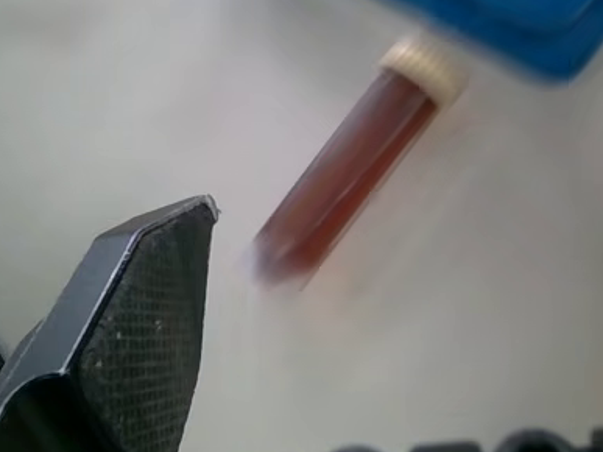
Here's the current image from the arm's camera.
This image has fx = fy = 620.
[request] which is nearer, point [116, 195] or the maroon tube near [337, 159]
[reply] The maroon tube near [337, 159].
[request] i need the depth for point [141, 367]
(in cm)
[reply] 7.6 cm.
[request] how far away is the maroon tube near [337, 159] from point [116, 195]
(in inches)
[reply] 4.4 in.
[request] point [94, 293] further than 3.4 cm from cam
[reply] Yep.
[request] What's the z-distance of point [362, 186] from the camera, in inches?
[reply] 9.4 in.
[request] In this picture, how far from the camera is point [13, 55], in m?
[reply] 0.336 m.
